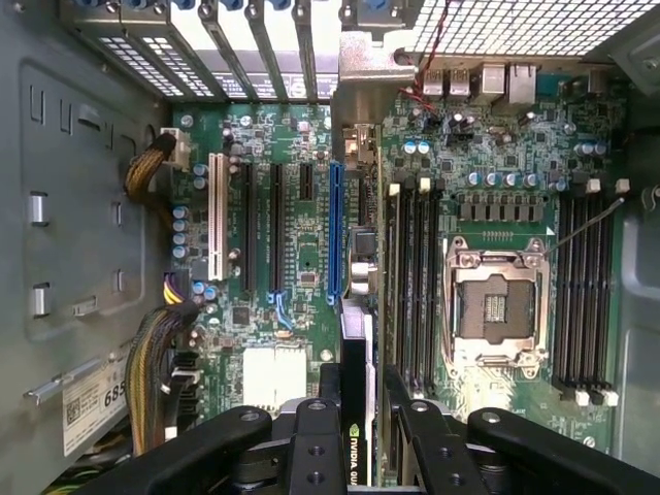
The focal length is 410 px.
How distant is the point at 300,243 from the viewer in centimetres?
28.8

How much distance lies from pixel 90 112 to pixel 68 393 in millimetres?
136

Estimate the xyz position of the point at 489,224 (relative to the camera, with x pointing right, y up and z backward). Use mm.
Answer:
(112, 19, -288)

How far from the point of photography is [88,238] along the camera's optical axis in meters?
0.202

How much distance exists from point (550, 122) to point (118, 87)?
27.9 centimetres

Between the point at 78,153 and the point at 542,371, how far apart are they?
1.054ft

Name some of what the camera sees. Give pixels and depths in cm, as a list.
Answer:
- gpu [355,344]: 13.5 cm
- empty CPU socket [495,300]: 29.0 cm
- green motherboard [300,174]: 28.4 cm

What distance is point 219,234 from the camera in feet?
0.897

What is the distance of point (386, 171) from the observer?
279 mm

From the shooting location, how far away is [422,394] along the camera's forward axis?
28.3 centimetres

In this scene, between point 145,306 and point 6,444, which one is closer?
point 6,444

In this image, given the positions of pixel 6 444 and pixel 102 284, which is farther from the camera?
pixel 102 284

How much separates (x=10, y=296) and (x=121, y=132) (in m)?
0.114

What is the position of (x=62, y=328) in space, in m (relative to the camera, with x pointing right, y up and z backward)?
(-0.122, -0.035, -0.184)

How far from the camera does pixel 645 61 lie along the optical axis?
0.220 meters

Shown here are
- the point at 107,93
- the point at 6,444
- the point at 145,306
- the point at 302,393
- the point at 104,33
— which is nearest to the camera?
the point at 6,444

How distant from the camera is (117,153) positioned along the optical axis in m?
0.227

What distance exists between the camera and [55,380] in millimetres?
179
